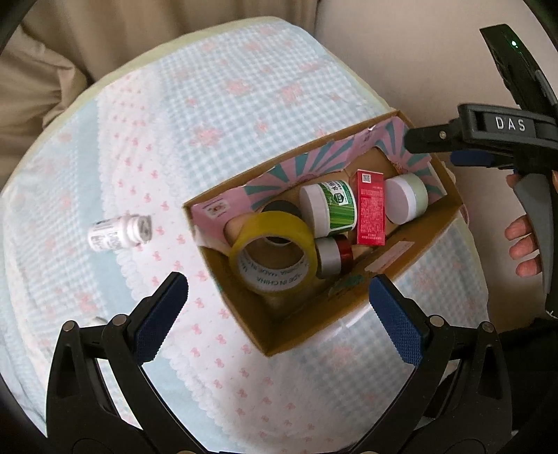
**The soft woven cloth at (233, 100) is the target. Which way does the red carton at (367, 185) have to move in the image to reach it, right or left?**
left

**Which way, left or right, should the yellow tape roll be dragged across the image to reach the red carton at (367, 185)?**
right

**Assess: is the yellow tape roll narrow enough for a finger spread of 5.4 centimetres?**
no

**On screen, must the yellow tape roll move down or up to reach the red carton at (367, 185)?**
up

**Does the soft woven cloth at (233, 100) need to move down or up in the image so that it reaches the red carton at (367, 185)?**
down

